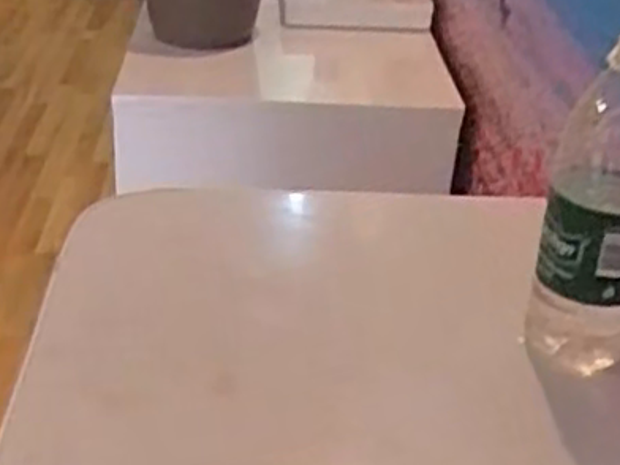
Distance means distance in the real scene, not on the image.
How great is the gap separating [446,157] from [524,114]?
0.913 ft

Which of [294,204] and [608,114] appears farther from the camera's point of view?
[294,204]

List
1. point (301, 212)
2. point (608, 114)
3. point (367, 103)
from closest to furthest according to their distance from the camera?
point (608, 114) → point (301, 212) → point (367, 103)

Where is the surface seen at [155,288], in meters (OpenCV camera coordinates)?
(-0.142, 0.051, 0.889)

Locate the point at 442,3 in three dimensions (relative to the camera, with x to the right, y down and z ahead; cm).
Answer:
(18.6, -32.2, 137.4)

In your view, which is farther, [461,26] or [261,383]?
[461,26]

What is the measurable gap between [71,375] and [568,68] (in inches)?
24.25

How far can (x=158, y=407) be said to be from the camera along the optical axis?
80.6 centimetres

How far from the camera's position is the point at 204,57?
4.534ft

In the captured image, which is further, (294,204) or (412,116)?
(412,116)

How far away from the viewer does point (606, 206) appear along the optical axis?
0.760m

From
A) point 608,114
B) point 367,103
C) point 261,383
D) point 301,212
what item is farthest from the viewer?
point 367,103

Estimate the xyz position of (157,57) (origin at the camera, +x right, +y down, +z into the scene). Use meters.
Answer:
(-0.228, -0.260, 1.440)

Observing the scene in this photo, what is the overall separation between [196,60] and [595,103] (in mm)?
753

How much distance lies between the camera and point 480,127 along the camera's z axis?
124.5cm

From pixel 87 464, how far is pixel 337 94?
0.802 m

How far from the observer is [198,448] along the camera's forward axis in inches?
30.28

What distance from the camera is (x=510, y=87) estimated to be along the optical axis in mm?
1131

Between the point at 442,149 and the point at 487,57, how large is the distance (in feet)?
0.631

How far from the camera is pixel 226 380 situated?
81.9 centimetres

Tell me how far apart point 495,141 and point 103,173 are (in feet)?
2.990

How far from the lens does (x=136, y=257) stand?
919mm

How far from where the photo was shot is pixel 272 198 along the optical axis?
3.423 ft
